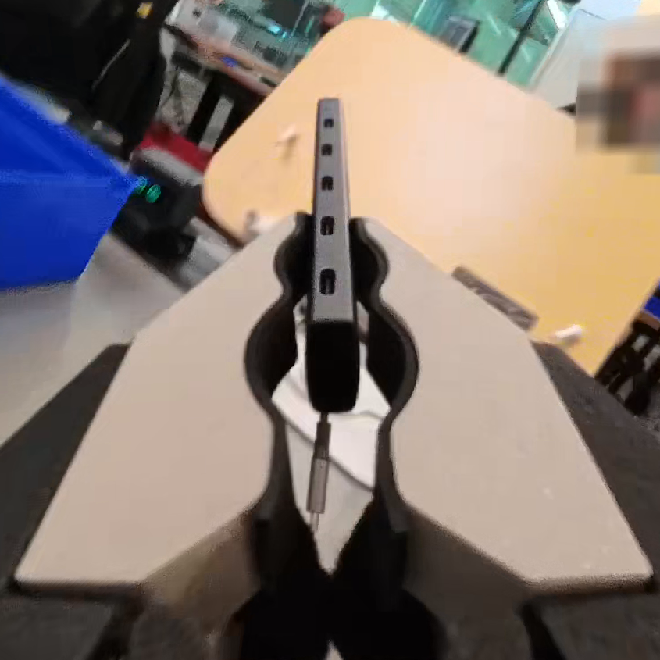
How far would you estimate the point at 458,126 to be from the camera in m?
0.499

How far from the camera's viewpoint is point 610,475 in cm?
7.5

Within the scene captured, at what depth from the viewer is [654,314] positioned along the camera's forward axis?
217.1 cm

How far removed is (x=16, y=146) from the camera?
1.834 feet

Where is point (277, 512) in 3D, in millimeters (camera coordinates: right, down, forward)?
(-6, 21, 75)

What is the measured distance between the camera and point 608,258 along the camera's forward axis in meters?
0.454

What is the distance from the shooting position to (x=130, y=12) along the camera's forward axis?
4.395 ft

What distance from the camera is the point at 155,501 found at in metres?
0.074

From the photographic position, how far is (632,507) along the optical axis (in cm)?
7.2

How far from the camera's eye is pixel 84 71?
132.9cm
